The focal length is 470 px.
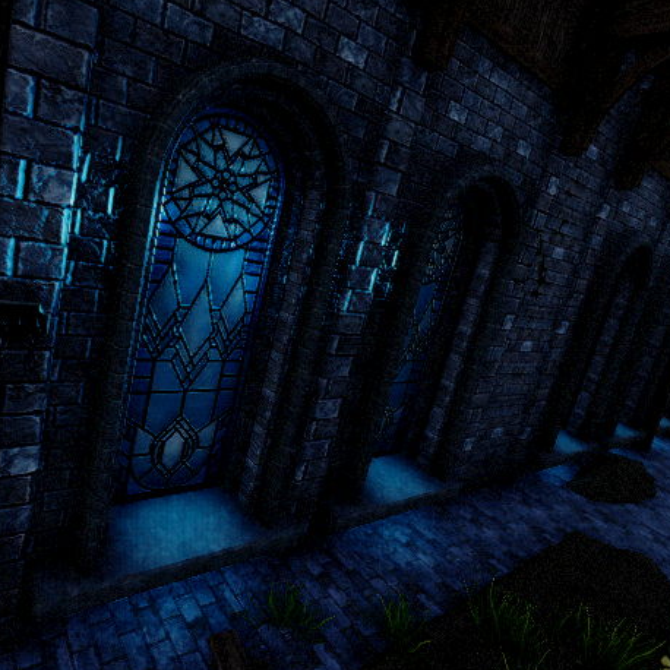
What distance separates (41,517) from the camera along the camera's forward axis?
3487mm

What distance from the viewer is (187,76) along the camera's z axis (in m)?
3.08

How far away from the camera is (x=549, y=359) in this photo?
830cm

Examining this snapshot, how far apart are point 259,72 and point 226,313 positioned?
6.99 feet

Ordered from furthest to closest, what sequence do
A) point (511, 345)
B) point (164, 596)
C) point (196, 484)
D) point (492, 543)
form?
point (511, 345), point (492, 543), point (196, 484), point (164, 596)

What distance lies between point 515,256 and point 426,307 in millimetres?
1264

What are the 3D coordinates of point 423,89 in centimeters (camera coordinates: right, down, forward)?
(83, -236, 450)

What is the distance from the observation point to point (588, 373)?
10133 mm

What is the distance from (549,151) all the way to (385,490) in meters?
4.89

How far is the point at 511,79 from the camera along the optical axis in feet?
17.7

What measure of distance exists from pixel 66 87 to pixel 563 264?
721cm

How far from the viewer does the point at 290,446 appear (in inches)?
182

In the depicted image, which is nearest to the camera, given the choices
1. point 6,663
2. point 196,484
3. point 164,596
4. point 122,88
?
point 122,88

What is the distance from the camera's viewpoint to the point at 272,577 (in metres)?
5.04

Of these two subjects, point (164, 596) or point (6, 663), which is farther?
point (164, 596)

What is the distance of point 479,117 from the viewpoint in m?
5.25

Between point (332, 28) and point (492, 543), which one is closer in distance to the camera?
point (332, 28)

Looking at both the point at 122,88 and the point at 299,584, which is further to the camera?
the point at 299,584

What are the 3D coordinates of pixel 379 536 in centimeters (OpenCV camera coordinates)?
(54, 259, 627)

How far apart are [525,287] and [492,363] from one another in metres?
1.22

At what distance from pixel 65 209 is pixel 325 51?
2.44m

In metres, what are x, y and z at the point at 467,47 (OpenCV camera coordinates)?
(1.33, -2.93, 4.79)

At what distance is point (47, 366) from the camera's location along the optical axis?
3090mm
